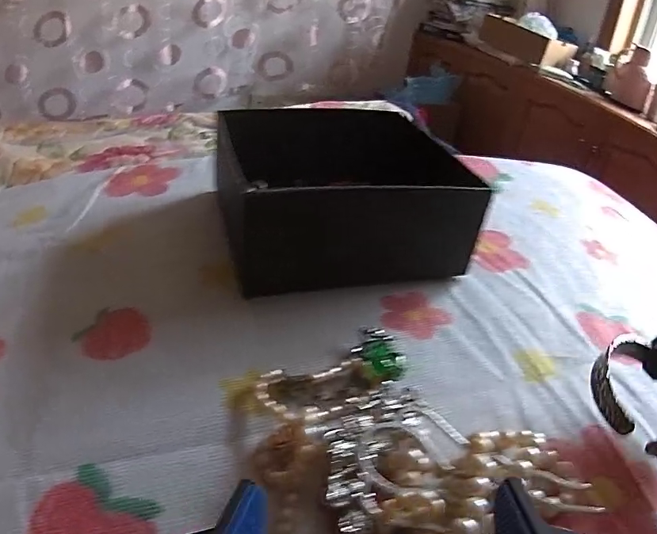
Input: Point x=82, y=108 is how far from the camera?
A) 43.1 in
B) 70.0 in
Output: B
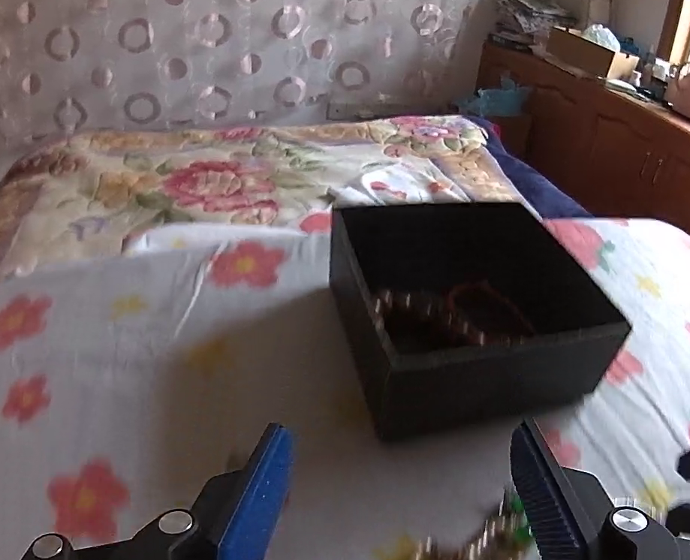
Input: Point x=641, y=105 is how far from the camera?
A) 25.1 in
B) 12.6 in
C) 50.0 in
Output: C
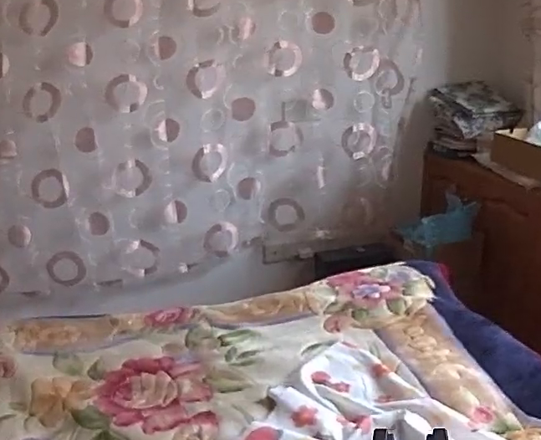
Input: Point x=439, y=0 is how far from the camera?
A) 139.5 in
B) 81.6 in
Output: B
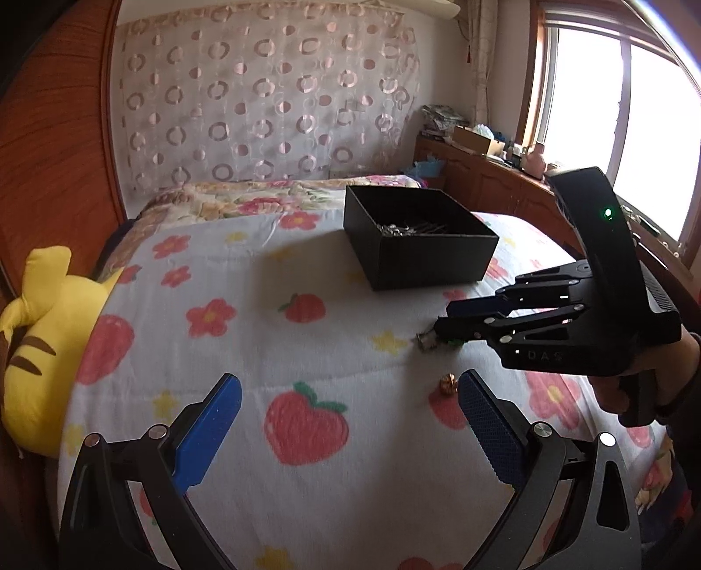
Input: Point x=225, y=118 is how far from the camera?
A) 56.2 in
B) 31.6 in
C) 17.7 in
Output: A
